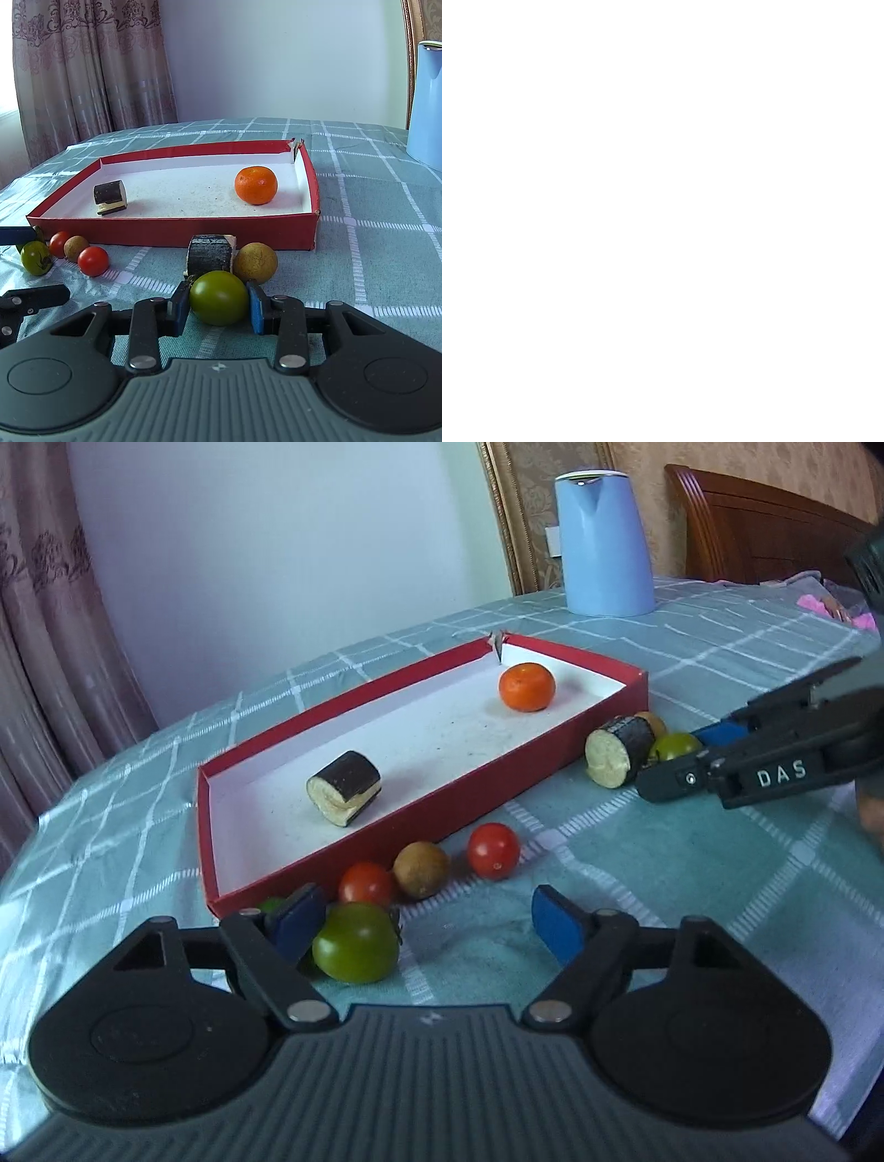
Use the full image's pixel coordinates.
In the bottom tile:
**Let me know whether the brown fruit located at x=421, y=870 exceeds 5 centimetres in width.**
no

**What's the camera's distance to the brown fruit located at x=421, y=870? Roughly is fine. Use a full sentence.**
The estimated depth of the brown fruit located at x=421, y=870 from the camera is 18 centimetres.

